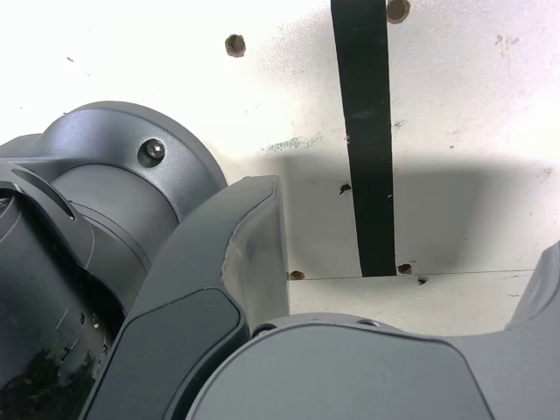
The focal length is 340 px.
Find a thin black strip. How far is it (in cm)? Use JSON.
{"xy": [359, 19], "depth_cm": 13.1}
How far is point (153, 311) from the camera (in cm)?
7.2
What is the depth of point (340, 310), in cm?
23.1
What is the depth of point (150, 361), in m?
0.063
